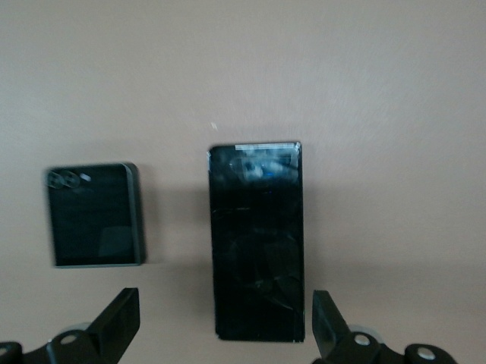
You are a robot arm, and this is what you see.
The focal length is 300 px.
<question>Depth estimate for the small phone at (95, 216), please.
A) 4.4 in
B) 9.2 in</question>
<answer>B)</answer>
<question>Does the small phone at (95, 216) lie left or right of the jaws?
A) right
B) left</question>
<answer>B)</answer>
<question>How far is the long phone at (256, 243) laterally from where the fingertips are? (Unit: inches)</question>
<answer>Right by 0.7 in.</answer>
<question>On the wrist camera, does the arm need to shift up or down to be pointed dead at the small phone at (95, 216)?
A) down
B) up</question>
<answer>B)</answer>
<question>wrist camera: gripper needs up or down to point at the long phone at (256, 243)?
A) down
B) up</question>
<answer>B)</answer>
